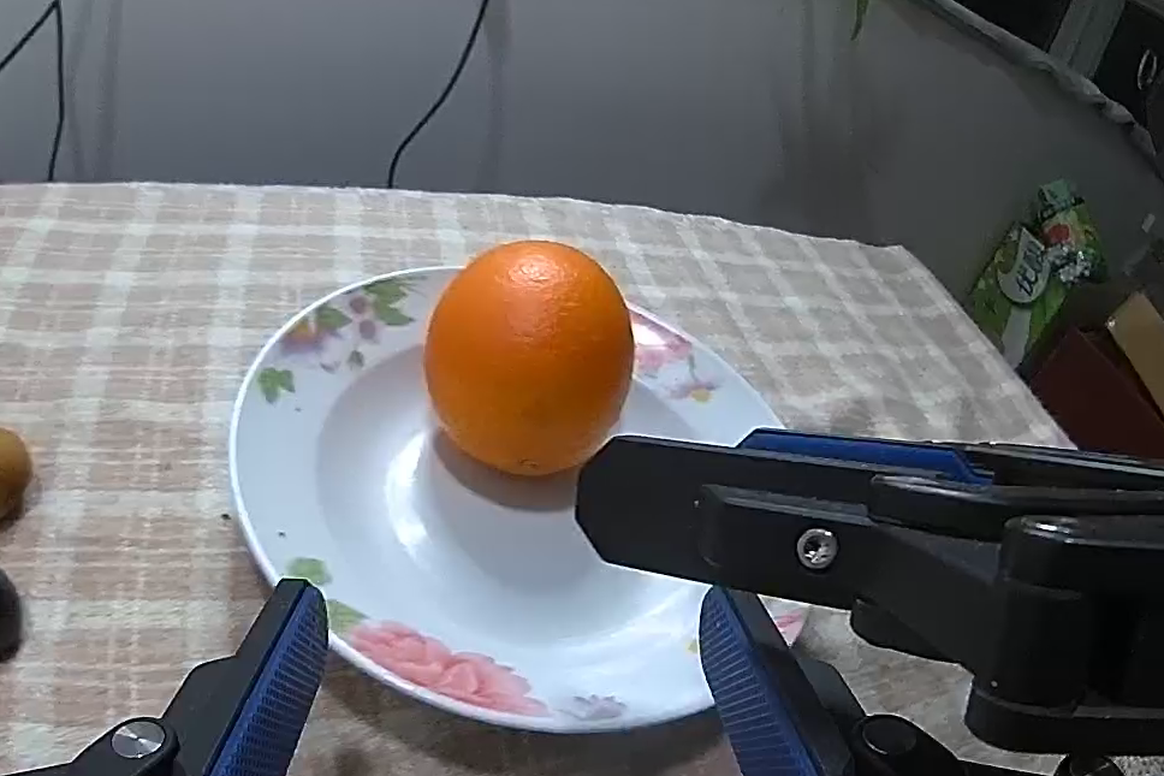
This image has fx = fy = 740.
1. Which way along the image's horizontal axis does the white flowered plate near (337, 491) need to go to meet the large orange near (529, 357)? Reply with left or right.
Right.
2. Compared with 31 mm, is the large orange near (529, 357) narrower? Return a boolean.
False
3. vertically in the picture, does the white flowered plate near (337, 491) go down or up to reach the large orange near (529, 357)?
Up.
